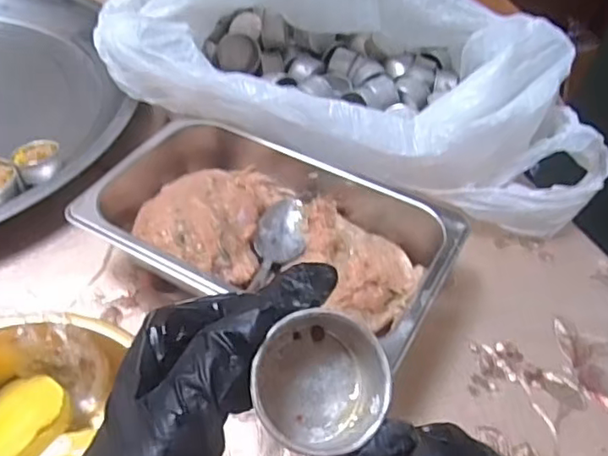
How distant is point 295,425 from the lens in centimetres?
20.0

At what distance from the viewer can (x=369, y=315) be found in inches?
16.81

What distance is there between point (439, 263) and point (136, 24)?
1.080 ft

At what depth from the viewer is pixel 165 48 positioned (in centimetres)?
51.4

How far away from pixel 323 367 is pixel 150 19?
41.5 centimetres

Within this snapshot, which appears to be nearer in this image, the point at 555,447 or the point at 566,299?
the point at 555,447

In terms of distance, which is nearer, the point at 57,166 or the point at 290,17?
the point at 57,166

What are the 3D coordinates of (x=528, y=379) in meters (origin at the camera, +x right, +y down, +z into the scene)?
(0.161, 0.108, 0.432)

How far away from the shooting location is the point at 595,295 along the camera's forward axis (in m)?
0.486

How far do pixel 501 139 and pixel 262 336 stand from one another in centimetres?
37.3

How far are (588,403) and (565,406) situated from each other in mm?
17

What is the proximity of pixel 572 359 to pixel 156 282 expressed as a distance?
1.039 feet

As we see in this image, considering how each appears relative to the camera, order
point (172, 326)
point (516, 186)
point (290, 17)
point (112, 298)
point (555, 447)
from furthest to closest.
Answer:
point (290, 17) → point (516, 186) → point (112, 298) → point (555, 447) → point (172, 326)

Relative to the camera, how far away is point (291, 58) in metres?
0.637

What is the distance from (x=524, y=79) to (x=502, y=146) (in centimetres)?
5.8

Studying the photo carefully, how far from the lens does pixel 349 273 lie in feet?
1.392

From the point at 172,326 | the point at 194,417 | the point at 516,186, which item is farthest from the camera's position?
the point at 516,186

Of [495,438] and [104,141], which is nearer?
[495,438]

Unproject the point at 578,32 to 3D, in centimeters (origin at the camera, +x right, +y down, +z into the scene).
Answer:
(75.3, -53.6, 167.6)

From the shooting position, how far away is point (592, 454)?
1.297 ft

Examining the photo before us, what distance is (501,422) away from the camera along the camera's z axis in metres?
0.408

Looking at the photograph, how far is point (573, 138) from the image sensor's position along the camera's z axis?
49.9 cm

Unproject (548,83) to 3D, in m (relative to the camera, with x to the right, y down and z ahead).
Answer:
(0.201, -0.119, 0.503)
